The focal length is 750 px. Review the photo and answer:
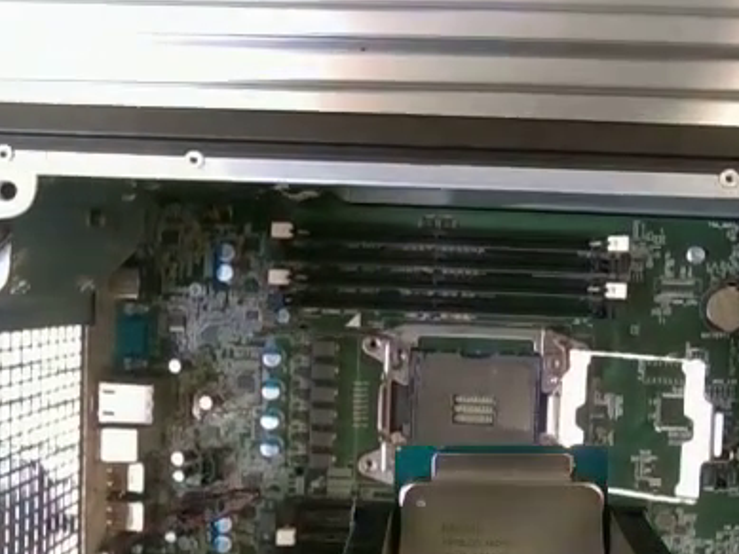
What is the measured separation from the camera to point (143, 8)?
0.203 metres

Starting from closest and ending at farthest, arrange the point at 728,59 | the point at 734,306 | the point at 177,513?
1. the point at 728,59
2. the point at 734,306
3. the point at 177,513

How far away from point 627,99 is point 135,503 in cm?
27.1

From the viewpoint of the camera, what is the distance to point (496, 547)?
0.154 m

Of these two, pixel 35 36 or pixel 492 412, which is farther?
pixel 492 412

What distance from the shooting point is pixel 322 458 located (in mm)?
341

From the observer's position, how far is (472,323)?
1.120 ft

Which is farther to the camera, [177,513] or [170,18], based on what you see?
[177,513]

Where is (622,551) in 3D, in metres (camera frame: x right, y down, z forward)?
(0.048, 0.053, 0.138)

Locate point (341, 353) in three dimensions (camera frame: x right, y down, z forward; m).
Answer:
(-0.012, 0.036, 0.347)

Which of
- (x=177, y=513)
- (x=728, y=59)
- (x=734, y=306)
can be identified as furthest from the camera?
(x=177, y=513)

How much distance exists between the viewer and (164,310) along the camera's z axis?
35.5 centimetres

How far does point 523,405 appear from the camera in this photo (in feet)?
1.103

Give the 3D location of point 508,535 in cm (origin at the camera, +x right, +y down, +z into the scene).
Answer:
(2.9, 5.5, 15.4)

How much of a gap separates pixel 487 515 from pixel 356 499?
0.200m

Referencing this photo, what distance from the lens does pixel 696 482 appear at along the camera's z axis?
300mm

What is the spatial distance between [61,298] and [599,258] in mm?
220

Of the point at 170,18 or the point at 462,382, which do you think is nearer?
the point at 170,18

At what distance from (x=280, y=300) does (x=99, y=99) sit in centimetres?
16.0

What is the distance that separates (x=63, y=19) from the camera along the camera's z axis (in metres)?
0.205

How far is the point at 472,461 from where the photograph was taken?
6.27 inches

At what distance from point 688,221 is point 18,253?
0.270 meters

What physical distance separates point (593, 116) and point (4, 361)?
0.210 m
